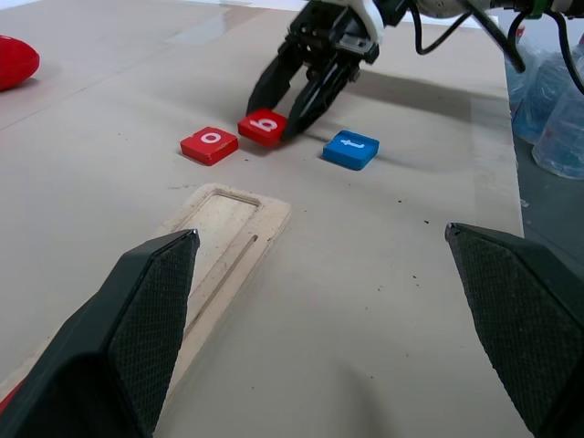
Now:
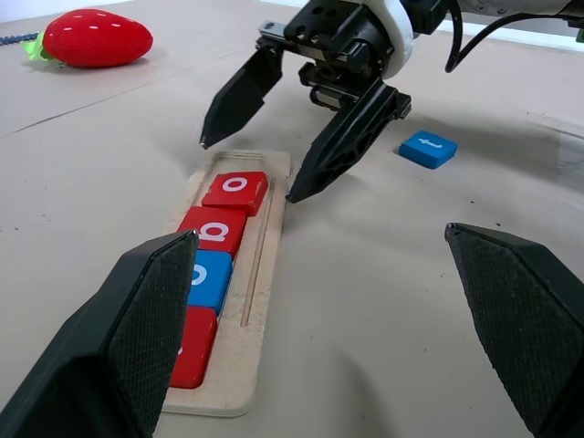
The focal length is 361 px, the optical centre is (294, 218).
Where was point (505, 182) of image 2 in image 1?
[427, 176]
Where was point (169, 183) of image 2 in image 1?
[76, 228]
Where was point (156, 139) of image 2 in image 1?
[57, 175]
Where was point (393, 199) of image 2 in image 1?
[322, 210]
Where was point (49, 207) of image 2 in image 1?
out of view
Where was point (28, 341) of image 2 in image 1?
out of view
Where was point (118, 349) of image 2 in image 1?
on the gripper
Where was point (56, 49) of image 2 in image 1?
out of view
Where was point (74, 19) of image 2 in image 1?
out of view
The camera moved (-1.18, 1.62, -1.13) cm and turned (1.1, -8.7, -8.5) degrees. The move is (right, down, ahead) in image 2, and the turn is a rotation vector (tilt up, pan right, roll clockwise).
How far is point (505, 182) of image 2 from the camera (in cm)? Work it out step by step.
Match in image 1: (427, 176)
Lens distortion: small
With the camera's turn undone = (427, 176) rotated by (-1.1, 8.7, 8.5) degrees = (498, 206)
Disparity in y = 206 - 182 = 24 px
Pixels from centre = 206 - 218 = -12 px
Depth = (focal length * move down - pixels from centre * move ahead) / disparity = (361 * 1.62 - (-12) * (-1.13)) / 24 = (584.82 - 13.56) / 24 = 571.26 / 24 = 23.8 cm
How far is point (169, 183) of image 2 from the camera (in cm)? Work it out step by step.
Match in image 1: (76, 228)
Lens distortion: small
With the camera's turn undone = (76, 228) rotated by (-1.1, 8.7, 8.5) degrees = (145, 208)
Disparity in y = 208 - 183 = 25 px
Pixels from centre = 208 - 218 = -10 px
Depth = (focal length * move down - pixels from centre * move ahead) / disparity = (361 * 1.62 - (-10) * (-1.13)) / 25 = (584.82 - 11.3) / 25 = 573.52 / 25 = 22.9 cm
